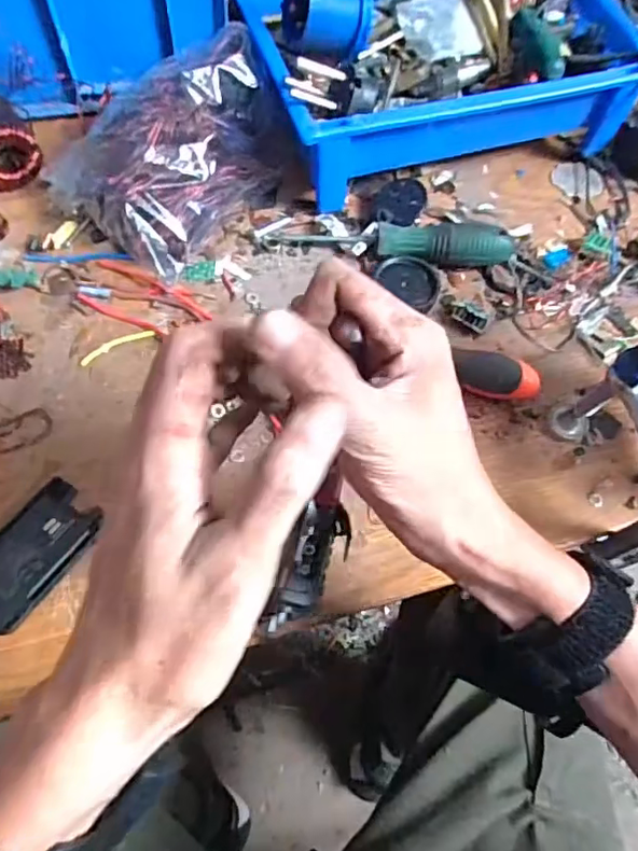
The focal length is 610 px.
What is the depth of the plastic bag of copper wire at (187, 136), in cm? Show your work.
Edges: (57, 204), (253, 57)
Physical span across the line of sight ≈ 20.0 cm
Span in pixels = √((253 − 57)² + (204 − 57)²) = 245 px
Distance from the camera = focal length × physical span / span in pixels = 610 × 20.0 / 245 = 49.8 cm
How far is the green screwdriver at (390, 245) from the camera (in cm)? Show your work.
Edges: (266, 242), (514, 242)
Physical span across the line of sight ≈ 20.1 cm
Span in pixels = 514 − 266 = 248 px
Distance from the camera = focal length × physical span / span in pixels = 610 × 20.1 / 248 = 49.4 cm
